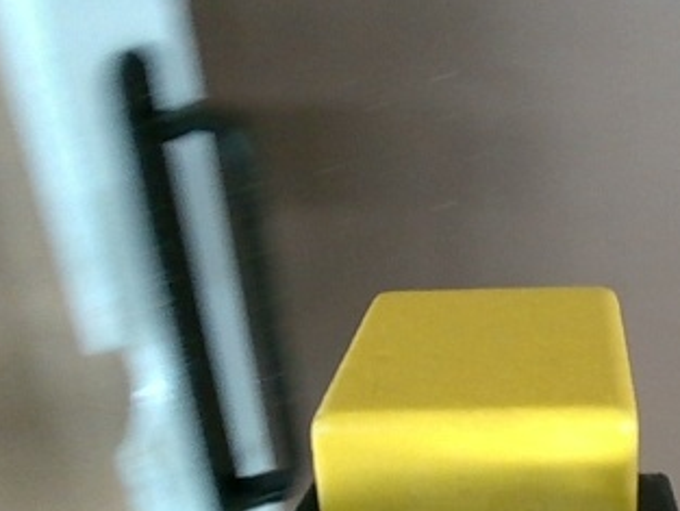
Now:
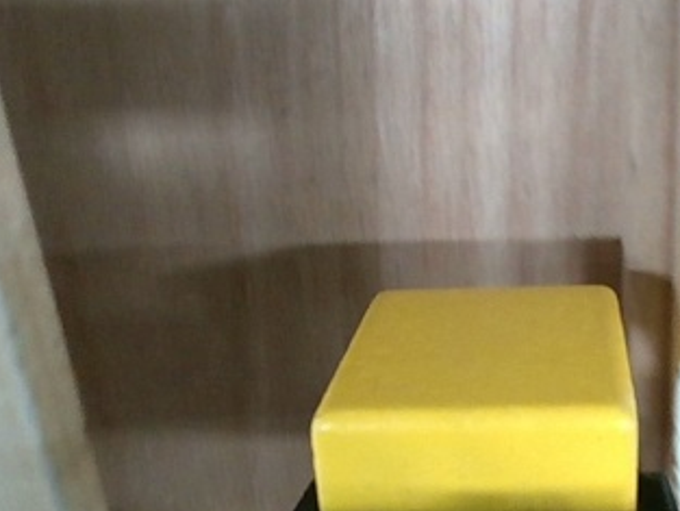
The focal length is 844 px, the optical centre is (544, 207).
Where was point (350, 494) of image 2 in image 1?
moved
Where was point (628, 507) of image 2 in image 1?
moved
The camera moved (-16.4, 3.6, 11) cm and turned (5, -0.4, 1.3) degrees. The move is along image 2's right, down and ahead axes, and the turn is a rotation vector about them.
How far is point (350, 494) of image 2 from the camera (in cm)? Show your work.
Match in image 1: it moved, so can't triangulate
Depth by eye ≈ 13.1 cm
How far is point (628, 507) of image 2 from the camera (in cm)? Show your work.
Match in image 1: it moved, so can't triangulate
Depth by eye ≈ 12.9 cm
